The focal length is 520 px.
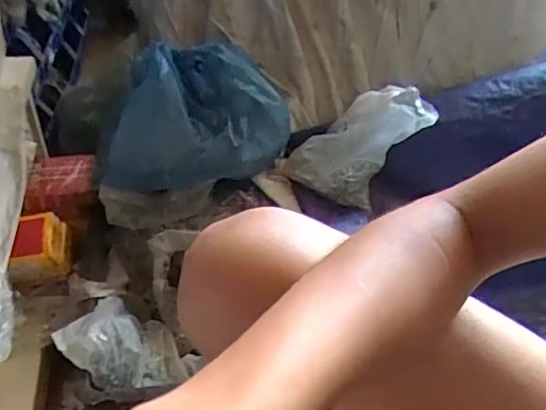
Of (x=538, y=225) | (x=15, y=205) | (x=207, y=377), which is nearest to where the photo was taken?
(x=207, y=377)

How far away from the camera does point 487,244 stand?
0.940 ft

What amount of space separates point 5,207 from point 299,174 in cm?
43.2

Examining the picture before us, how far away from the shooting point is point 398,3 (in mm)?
1086

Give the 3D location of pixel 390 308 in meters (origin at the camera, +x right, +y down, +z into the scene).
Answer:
(0.055, 0.048, 0.242)

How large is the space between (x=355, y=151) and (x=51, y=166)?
0.474 m

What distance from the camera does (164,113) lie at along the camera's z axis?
0.731 metres

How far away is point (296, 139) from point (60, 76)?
68.8 cm

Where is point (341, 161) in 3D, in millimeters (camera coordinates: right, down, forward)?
(106, -67, 804)

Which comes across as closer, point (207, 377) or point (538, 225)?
point (207, 377)

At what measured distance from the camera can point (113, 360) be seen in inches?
24.10

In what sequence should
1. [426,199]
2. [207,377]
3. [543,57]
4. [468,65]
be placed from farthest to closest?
1. [468,65]
2. [543,57]
3. [426,199]
4. [207,377]

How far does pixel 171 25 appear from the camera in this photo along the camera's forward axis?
3.175ft

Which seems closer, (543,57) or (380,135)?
(380,135)

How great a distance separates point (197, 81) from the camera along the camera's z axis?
754 mm

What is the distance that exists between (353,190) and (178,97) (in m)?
0.309

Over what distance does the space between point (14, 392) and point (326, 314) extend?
2.111ft

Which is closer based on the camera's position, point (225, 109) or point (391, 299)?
point (391, 299)

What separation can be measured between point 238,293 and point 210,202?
1.543 ft

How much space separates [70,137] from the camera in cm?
106.9

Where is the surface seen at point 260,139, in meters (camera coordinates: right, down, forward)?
(-0.019, -0.098, 0.783)

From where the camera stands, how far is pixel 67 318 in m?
0.771

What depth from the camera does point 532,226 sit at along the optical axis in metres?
0.277
